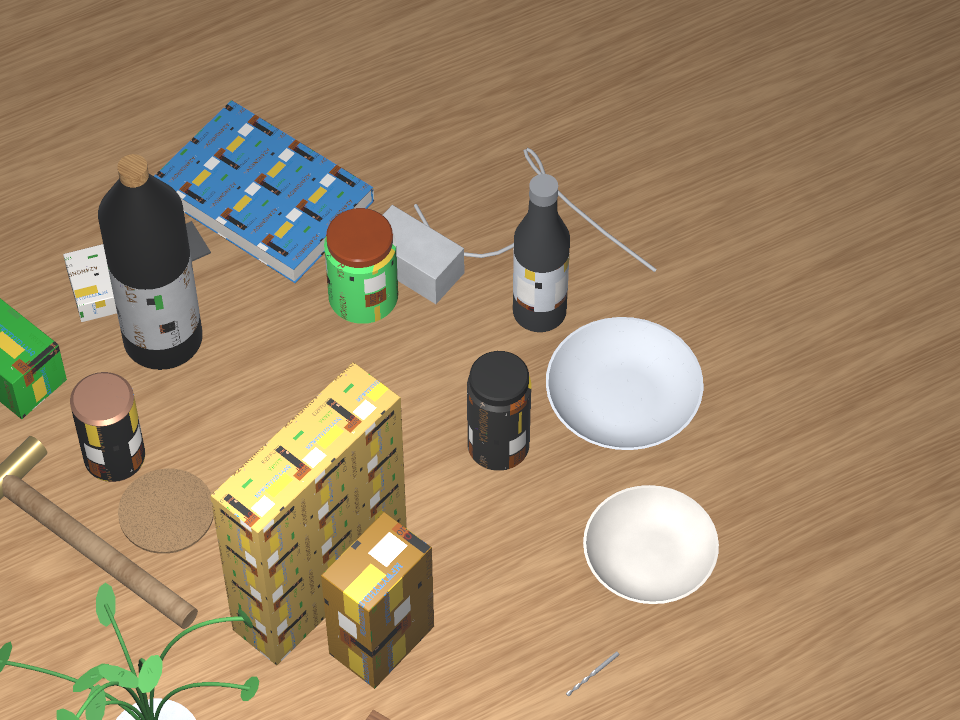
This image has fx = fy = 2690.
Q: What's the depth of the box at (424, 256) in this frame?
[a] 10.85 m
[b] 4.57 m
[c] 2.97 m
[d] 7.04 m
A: [c]
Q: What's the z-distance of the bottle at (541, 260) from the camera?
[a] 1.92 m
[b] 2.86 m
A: [b]
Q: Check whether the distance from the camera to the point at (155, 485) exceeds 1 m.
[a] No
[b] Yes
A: [b]
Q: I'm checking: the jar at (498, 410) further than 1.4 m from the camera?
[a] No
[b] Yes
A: [b]
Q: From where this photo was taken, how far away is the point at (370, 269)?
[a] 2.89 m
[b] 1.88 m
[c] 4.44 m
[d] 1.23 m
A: [a]
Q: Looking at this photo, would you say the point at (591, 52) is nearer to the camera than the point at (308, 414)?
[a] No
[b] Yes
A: [a]
